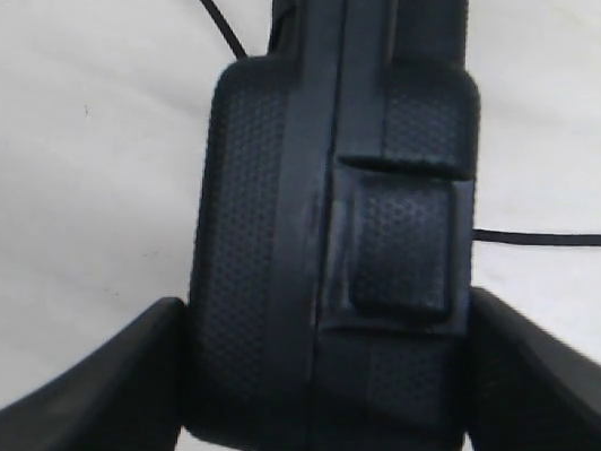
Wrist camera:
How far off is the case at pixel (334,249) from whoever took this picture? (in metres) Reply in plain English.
The camera is 0.105 m from the case at pixel (334,249).
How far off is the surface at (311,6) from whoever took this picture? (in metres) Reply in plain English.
The camera is 0.110 m from the surface at (311,6).
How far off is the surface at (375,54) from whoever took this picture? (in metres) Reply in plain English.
The camera is 0.108 m from the surface at (375,54).
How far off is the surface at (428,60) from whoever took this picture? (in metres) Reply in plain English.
The camera is 0.110 m from the surface at (428,60).
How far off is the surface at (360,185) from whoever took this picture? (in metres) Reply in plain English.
The camera is 0.106 m from the surface at (360,185).
